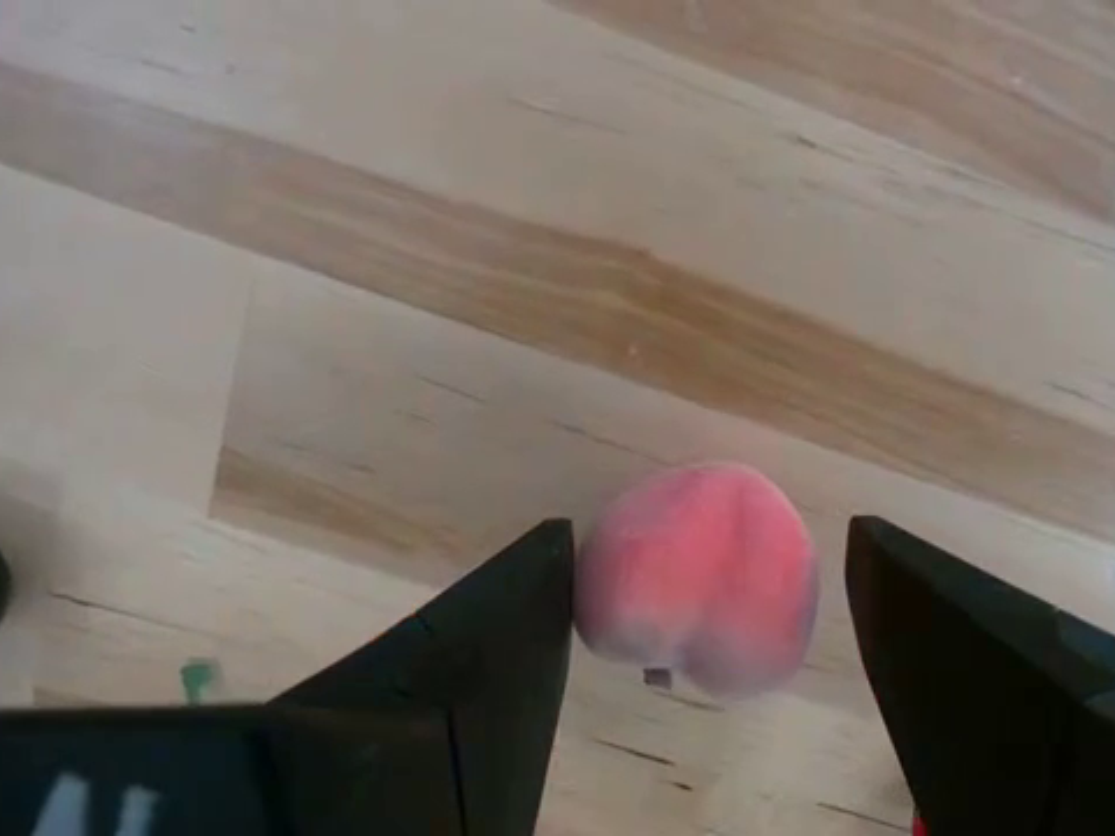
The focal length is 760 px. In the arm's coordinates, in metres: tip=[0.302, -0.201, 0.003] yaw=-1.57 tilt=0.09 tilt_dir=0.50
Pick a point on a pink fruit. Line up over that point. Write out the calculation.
Pink fruit: at (698, 584)
Going straight down, the gripper lands at: (721, 547)
Gap right in the image ≈ -0.003 m
Gap up in the image ≈ -0.002 m
Image right, in the arm's axes = (cos(yaw), sin(yaw)) = (cos(-1.57), sin(-1.57)) = (0.001, -1.000)
Image up, in the arm's axes = (-sin(yaw), cos(yaw)) = (1.000, 0.001)
Move = gap right · image right + gap up · image up = -0.003 · (0.001, -1.000) + (-0.002) · (1.000, 0.001) = (-0.002, 0.003) m
Goal = tip + move = (0.302, -0.201) + (-0.002, 0.003) = (0.300, -0.198) m
Length of the move = √((-0.002)² + 0.003²) = 0.004 m
Already lined up (within 0.02 m)? 0.004 < 0.02, so yes
